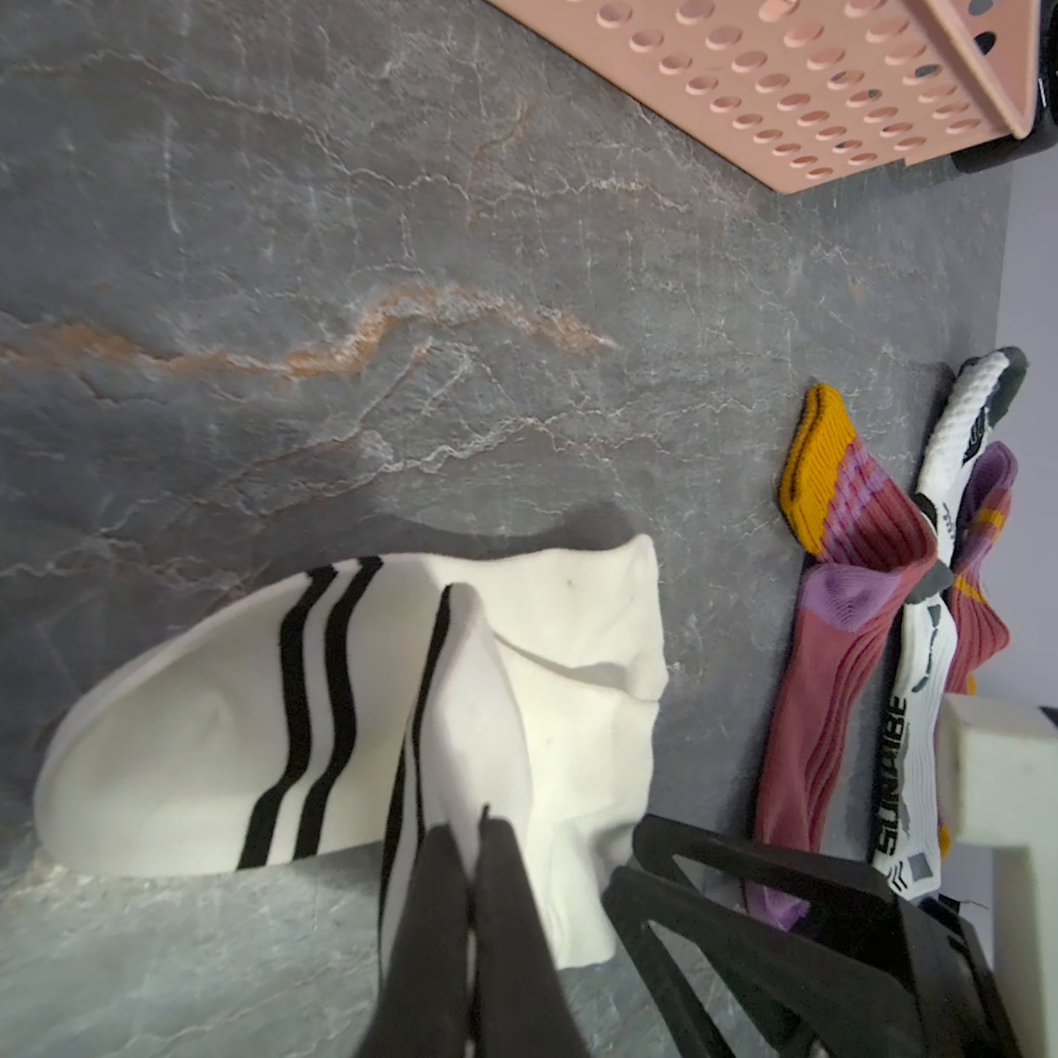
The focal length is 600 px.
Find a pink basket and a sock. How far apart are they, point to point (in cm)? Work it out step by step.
Pink basket: at (818, 90), depth ≈ 19.3 cm
Sock: at (983, 633), depth ≈ 46.1 cm
Gap across the image ≈ 36.2 cm
Depth gap = 46.1 - 19.3 = 26.8 cm
Distance = √(gap across the image² + depth gap²) = √(36.2² + 26.8²) = 45.0 cm
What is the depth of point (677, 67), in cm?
18.8
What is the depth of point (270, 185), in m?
0.135
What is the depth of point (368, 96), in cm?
14.8
